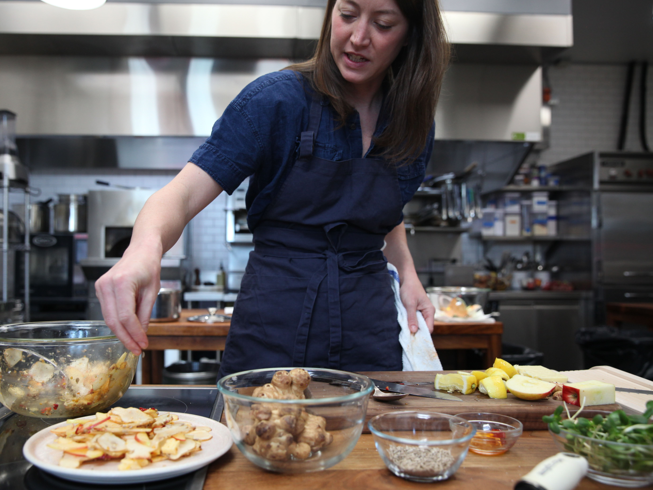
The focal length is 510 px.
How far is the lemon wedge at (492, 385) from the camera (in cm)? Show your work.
Edges: (478, 387), (506, 387)
Physical span ~ 4.7 cm
Apparent span = 506 - 478 = 28 px
Depth = focal length * physical span / apparent span = 510 * 4.7 / 28 = 85.6 cm
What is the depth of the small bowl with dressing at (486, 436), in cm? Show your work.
Edges: (456, 415), (522, 432)
Physical span ~ 9.3 cm
Apparent span = sqrt((522 - 456)**2 + (432 - 415)**2) = 68 px
Depth = focal length * physical span / apparent span = 510 * 9.3 / 68 = 69.8 cm
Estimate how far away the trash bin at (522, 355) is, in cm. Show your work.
Edges: (501, 353), (543, 359)
Physical span ~ 20.8 cm
Apparent span = sqrt((543 - 501)**2 + (359 - 353)**2) = 42 px
Depth = focal length * physical span / apparent span = 510 * 20.8 / 42 = 252.6 cm
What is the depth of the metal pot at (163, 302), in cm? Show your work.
Edges: (165, 288), (165, 321)
Physical span ~ 16.5 cm
Apparent span = 321 - 288 = 33 px
Depth = focal length * physical span / apparent span = 510 * 16.5 / 33 = 255.0 cm
